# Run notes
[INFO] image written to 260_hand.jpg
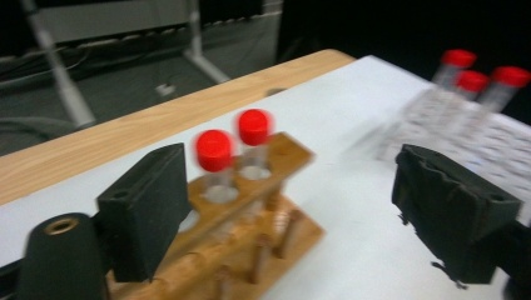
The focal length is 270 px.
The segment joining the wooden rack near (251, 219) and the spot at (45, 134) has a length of 133cm.
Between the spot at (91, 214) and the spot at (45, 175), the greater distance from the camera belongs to the spot at (45, 175).
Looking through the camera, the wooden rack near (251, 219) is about 23cm away.
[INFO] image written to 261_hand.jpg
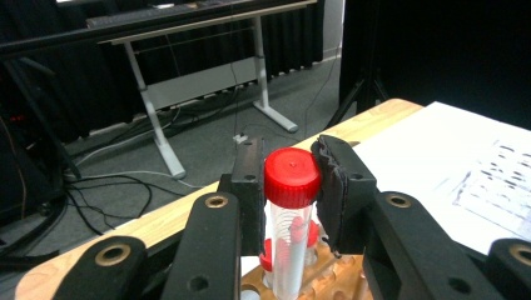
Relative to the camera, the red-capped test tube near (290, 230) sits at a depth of 10cm.
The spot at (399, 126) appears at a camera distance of 54cm.
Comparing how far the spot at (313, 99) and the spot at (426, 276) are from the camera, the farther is the spot at (313, 99).
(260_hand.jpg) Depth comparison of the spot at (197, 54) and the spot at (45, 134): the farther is the spot at (197, 54).
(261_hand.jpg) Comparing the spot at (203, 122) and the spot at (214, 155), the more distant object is the spot at (203, 122).
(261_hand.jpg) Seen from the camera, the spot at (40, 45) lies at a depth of 79cm.
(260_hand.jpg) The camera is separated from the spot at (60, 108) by 131cm.
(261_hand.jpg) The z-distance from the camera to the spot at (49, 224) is 124cm.
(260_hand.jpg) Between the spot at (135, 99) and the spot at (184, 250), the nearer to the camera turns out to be the spot at (184, 250).
